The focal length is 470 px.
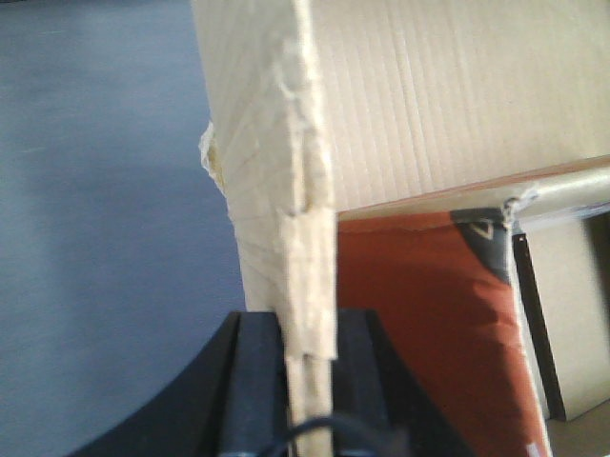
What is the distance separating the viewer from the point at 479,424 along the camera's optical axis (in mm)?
140

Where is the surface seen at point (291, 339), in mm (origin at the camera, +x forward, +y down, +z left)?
(88, 24, 1)

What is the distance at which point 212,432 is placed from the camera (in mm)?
71

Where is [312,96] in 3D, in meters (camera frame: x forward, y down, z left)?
(0.086, -0.020, -0.003)

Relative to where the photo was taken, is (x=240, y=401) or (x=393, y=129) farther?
(x=393, y=129)

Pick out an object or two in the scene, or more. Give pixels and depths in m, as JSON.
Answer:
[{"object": "plain box", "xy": [457, 94], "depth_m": 0.301}]

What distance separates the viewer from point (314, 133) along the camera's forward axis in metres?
0.087

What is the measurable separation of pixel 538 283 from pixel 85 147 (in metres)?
0.506

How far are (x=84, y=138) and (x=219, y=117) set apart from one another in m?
0.477

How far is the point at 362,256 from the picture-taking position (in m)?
0.170

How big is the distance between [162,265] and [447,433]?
500mm

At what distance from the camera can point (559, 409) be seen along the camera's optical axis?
0.968 ft

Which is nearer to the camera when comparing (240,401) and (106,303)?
(240,401)

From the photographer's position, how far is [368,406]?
2.99 inches

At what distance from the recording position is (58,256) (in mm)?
510

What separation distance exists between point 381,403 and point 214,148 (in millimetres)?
128

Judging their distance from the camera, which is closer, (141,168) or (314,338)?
(314,338)

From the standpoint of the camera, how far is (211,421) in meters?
0.072
